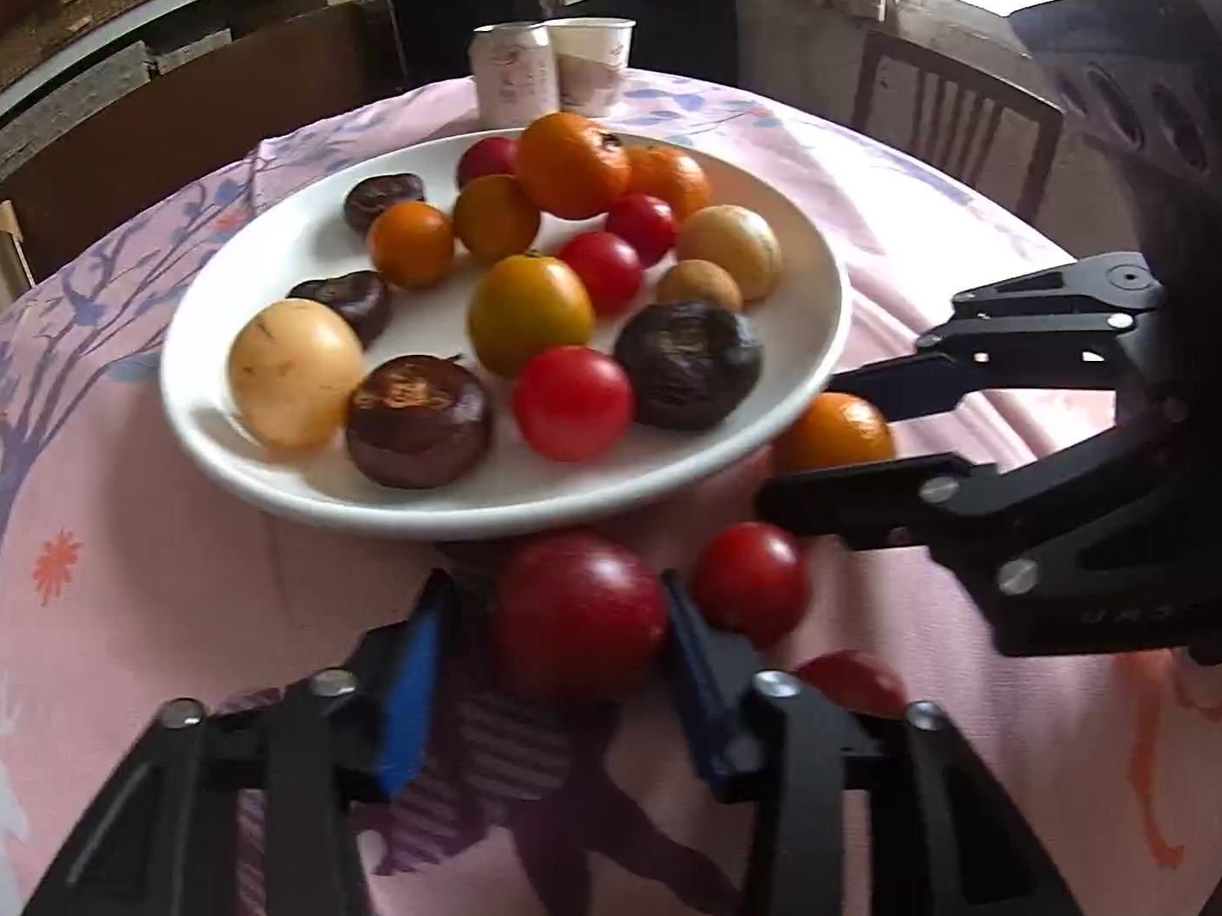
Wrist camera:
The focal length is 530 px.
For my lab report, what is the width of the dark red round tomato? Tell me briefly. 3.4 cm
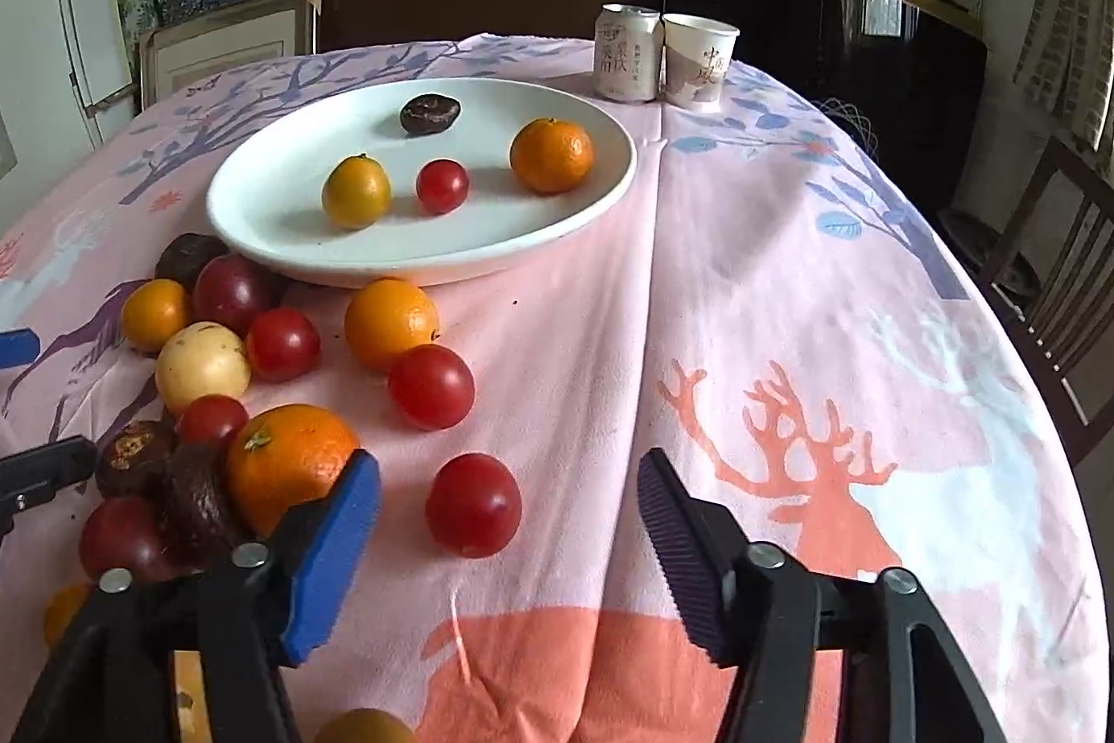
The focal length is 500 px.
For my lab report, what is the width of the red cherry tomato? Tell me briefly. 2.7 cm
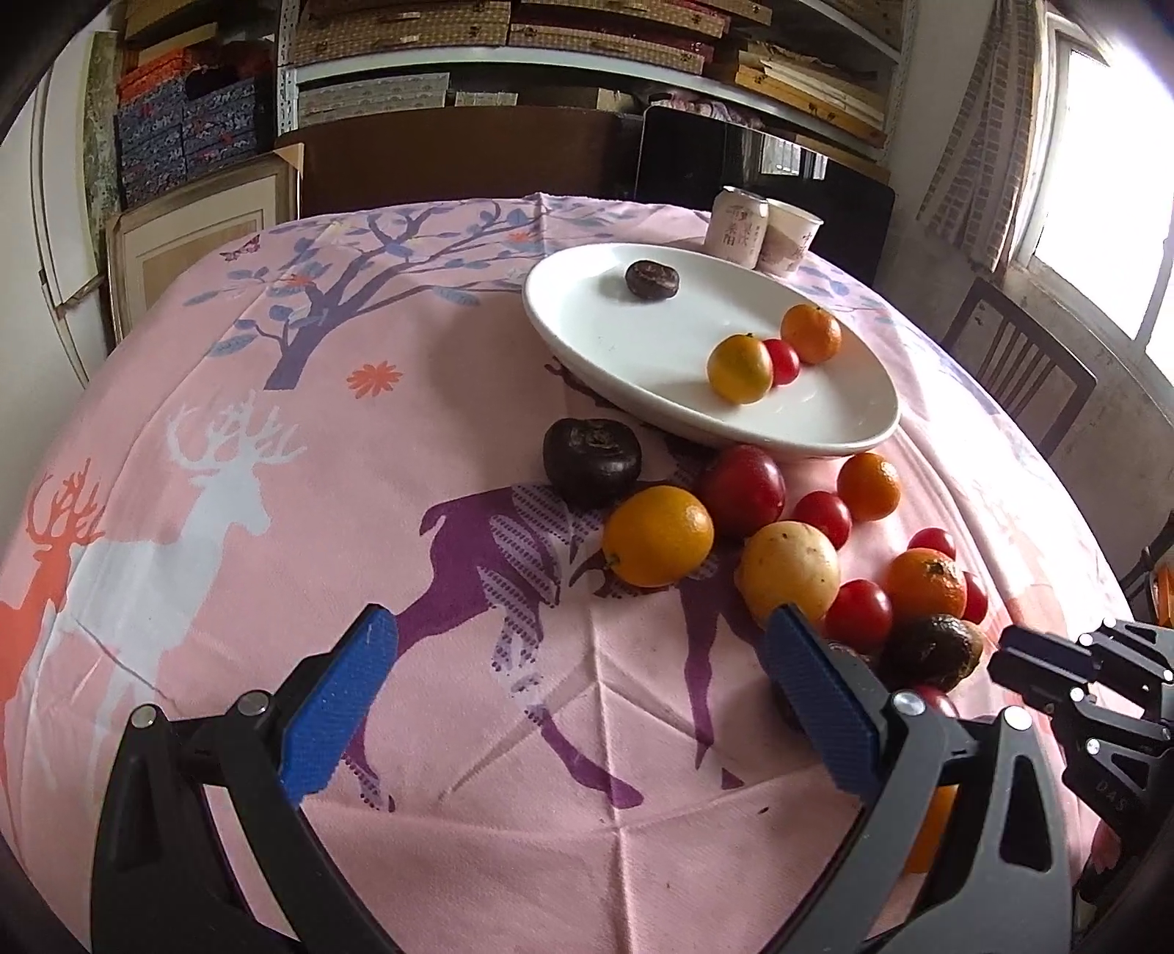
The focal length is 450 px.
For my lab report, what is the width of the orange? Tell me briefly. 4.1 cm
